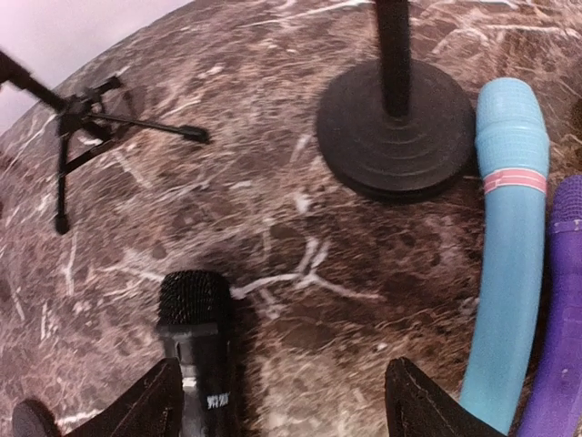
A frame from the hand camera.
The tripod stand at <79, 109> would linger in the frame longest under a pan in which direction, right or left?
A. right B. left
B

Without any mirroring error, which side of the gripper does the microphone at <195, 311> show up on in the camera image, left or right?
A. right B. left
B

To set a cup down right next to the microphone, which side of the image should it go on, right or left?
A. left B. right
A

Would a small pan to the left move the short round-based stand at <396, 118> closer to the edge of the picture?
A. yes B. no
A

